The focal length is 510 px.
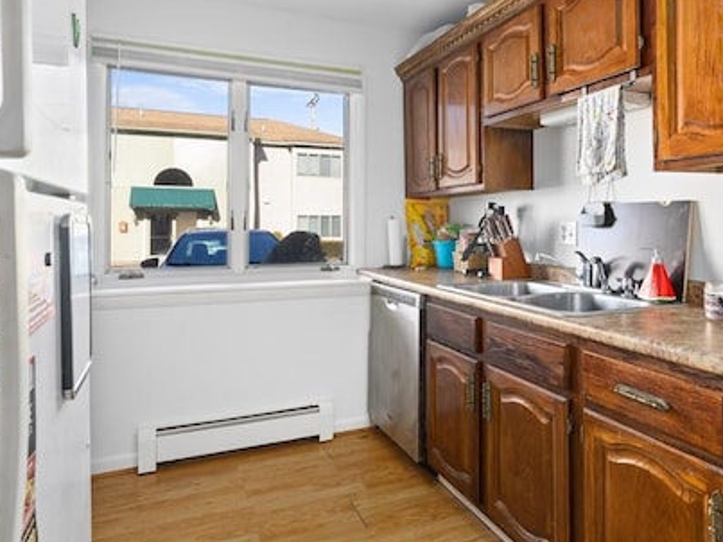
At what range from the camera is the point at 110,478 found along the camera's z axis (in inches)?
99.8

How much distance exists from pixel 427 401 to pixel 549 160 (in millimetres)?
1284

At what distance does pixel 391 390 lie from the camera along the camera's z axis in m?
2.70

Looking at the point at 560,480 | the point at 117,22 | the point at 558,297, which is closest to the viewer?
the point at 560,480

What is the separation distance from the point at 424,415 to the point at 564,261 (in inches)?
38.4

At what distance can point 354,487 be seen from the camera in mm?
2367

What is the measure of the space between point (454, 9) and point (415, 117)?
619 mm

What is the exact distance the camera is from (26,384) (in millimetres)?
498

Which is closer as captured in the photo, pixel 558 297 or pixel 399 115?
pixel 558 297

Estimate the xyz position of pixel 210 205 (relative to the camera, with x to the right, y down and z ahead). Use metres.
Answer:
(-0.82, -0.37, 2.85)

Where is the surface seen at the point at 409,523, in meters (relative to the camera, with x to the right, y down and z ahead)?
(0.20, 1.00, 2.07)

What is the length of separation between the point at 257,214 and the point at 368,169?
0.71 metres

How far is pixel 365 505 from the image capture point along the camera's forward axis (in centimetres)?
222

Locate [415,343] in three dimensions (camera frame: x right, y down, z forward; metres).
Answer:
(0.26, 0.34, 2.41)

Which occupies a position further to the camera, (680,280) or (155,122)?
(155,122)

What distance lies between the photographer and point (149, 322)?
262 centimetres

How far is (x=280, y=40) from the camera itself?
2.82 m

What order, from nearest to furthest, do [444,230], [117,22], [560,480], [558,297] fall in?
[560,480], [558,297], [117,22], [444,230]

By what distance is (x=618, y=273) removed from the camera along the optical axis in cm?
199

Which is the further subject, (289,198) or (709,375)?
(289,198)

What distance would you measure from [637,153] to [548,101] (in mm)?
411

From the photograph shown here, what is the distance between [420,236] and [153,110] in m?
1.65

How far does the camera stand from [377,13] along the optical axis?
280 centimetres
